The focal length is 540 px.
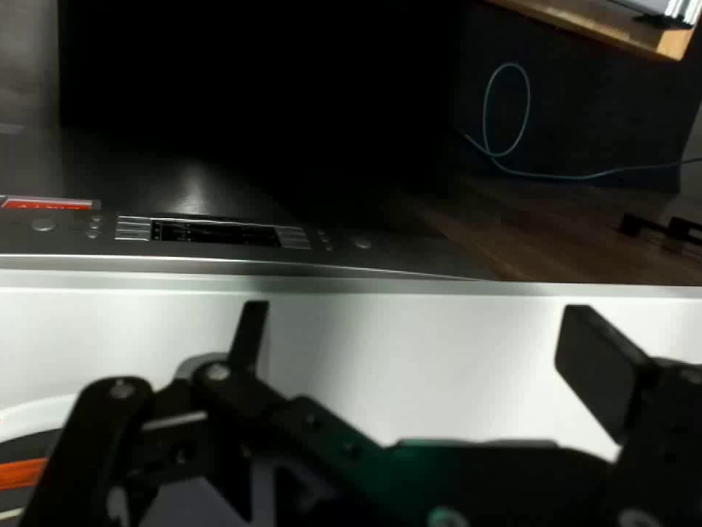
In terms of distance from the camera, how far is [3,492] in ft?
1.279

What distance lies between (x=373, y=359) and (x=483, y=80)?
1.071m

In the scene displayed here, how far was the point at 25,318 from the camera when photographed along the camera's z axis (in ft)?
1.248

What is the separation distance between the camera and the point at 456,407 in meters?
0.532

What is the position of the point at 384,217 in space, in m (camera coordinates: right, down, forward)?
(0.045, -0.064, 0.749)

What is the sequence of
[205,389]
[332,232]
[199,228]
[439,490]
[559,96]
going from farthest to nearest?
[559,96] → [332,232] → [199,228] → [205,389] → [439,490]

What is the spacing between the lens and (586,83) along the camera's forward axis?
1455 millimetres

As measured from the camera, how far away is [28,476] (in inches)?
15.37

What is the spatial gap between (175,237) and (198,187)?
21.8 centimetres

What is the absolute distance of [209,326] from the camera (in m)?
0.424

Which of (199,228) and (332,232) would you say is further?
(332,232)

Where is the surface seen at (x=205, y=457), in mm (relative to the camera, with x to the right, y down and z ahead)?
(-32, 42, 114)

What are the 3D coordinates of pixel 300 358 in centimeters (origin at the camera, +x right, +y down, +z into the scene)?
(-4.3, 8.1, 45.8)

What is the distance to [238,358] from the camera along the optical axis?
12.3 centimetres

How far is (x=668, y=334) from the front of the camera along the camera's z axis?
57.7 cm

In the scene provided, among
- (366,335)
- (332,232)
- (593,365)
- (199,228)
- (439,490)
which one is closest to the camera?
(439,490)

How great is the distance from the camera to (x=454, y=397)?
1.727 ft

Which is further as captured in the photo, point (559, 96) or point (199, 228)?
point (559, 96)

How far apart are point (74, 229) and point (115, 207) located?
0.100 m

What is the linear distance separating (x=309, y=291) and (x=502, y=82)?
1123mm

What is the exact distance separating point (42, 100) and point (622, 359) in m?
1.243

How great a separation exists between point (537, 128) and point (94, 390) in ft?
4.934

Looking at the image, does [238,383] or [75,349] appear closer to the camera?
[238,383]
